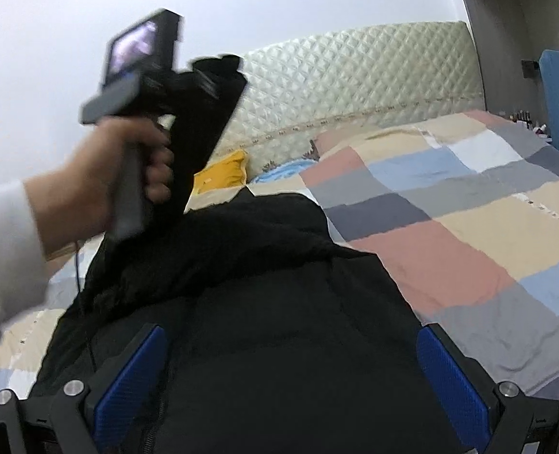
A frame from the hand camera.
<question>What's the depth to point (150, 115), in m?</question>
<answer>It's about 0.221 m away.</answer>
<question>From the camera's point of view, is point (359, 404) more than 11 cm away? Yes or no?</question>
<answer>Yes.</answer>
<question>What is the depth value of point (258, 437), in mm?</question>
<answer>About 190 mm from the camera.</answer>
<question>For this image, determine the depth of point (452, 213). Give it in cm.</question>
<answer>Estimated at 52.3 cm.</answer>
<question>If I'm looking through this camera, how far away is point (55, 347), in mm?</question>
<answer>Its depth is about 370 mm.</answer>
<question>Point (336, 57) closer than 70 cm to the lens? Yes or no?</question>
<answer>No.</answer>
